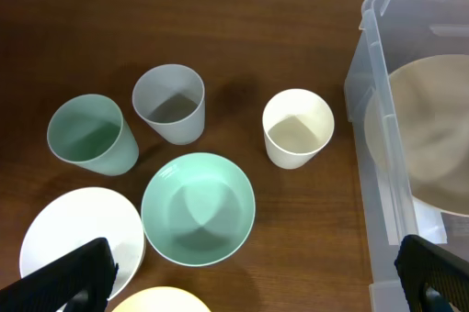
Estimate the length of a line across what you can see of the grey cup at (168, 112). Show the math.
Physical size ≈ 8.8 cm
Edge pixels: (168, 64), (168, 140)
Apparent size = 140 - 64 = 76 px
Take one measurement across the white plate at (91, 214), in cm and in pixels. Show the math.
Physical size ≈ 11.7 cm
Edge pixels: (32, 224), (143, 252)
Apparent size = √((143 - 32)² + (252 - 224)²) = 114 px
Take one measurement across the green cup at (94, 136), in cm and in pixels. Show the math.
Physical size ≈ 7.9 cm
Edge pixels: (84, 167), (107, 97)
Apparent size = √((107 - 84)² + (167 - 97)²) = 74 px
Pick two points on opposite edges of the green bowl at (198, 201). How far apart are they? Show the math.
Physical size ≈ 12.1 cm
Edge pixels: (142, 209), (255, 209)
Apparent size = 255 - 142 = 113 px
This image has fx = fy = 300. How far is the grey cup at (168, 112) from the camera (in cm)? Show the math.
Distance = focal length × physical size / apparent size = 300 × 8.8 / 76 = 34.7 cm
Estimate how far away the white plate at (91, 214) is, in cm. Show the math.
Distance = focal length × physical size / apparent size = 300 × 11.7 / 114 = 30.8 cm
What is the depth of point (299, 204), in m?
0.369
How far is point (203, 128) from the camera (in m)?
0.392
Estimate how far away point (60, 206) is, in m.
0.315
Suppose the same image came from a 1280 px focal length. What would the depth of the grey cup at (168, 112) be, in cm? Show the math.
Distance = focal length × physical size / apparent size = 1280 × 8.8 / 76 = 148.2 cm
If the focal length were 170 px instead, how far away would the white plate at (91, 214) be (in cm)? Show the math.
Distance = focal length × physical size / apparent size = 170 × 11.7 / 114 = 17.4 cm
